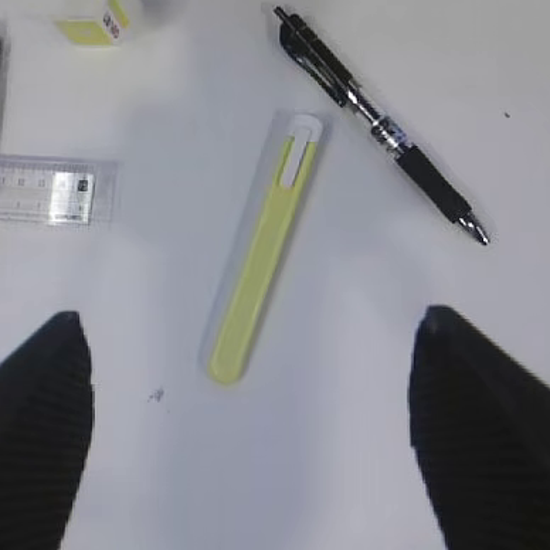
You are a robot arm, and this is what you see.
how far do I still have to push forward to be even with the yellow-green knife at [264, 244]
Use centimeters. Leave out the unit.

17.7

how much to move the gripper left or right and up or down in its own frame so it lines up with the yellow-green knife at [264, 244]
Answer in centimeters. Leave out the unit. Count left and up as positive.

(-1.2, -8.4)

